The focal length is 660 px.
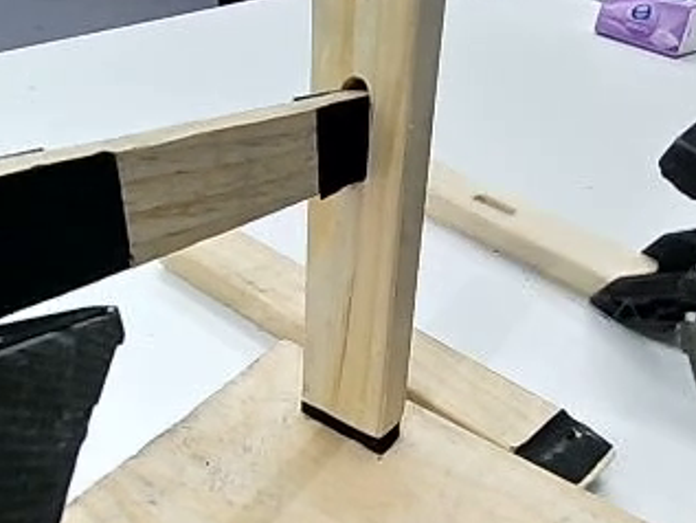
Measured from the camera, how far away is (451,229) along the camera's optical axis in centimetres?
41.7

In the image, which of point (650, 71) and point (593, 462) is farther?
point (650, 71)

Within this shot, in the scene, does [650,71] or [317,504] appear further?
[650,71]

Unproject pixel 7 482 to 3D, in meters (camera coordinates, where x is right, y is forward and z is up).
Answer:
(-0.036, 0.074, -0.024)

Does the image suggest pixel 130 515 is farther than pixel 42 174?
Yes

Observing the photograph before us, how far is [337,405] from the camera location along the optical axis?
0.777ft

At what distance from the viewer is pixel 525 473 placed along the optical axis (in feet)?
0.74

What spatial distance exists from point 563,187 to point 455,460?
12.15 inches

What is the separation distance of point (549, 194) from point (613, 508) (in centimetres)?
29.5

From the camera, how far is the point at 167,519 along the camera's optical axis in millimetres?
205

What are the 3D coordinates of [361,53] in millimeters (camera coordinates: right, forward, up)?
(4, 188, 57)

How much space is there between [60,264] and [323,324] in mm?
111

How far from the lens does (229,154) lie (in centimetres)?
15.6

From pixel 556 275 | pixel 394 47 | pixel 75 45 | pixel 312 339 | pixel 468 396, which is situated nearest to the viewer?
pixel 394 47

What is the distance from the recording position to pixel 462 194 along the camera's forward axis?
0.43m

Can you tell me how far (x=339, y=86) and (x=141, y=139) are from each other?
0.07 metres

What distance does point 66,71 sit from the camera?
0.58 m

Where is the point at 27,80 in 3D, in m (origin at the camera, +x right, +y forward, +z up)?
(-0.250, 0.564, 0.141)

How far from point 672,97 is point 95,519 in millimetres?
678

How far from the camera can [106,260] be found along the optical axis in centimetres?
13.6

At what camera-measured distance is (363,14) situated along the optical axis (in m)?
0.18

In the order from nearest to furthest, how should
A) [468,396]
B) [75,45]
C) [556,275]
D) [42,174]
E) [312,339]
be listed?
[42,174], [312,339], [468,396], [556,275], [75,45]

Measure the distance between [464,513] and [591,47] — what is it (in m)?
0.74
